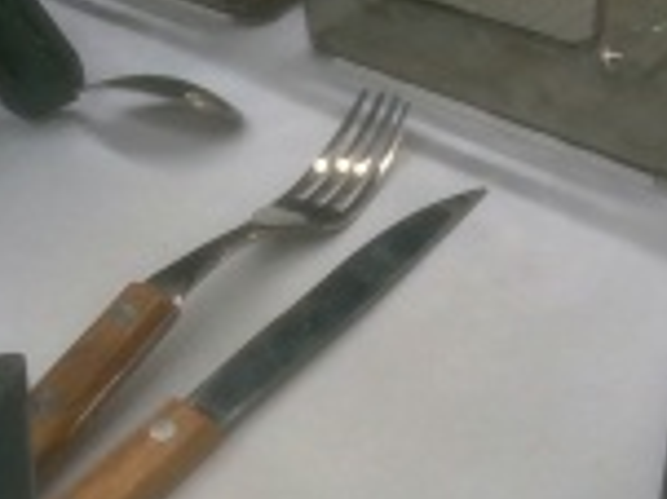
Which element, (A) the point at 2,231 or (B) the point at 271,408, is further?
(A) the point at 2,231

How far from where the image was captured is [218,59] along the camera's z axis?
0.348 meters

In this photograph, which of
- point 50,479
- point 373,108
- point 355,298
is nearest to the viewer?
point 50,479

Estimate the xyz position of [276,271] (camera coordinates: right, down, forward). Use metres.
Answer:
(-0.015, 0.006, 0.252)

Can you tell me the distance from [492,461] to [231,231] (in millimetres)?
91

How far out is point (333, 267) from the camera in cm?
25.1

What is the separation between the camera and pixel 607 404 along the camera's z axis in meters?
0.207

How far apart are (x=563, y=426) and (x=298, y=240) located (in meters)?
0.091

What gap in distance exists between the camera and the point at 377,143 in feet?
0.960

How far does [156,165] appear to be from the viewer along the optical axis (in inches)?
11.75

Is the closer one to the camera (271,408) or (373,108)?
(271,408)

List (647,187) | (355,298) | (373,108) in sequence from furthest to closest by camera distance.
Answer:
(373,108) → (647,187) → (355,298)

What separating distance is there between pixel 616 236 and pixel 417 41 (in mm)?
90

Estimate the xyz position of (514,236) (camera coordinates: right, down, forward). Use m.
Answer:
(0.046, -0.003, 0.254)

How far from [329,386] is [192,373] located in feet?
0.110

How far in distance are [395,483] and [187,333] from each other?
7.0 centimetres

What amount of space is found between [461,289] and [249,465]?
2.82 inches

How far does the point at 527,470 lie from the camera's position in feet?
0.640

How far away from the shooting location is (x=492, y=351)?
22.3 cm

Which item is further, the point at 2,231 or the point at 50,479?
the point at 2,231

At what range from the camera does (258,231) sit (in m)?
0.254

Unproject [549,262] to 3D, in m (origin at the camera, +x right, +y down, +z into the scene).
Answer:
(0.053, 0.004, 0.244)

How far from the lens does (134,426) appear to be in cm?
21.4
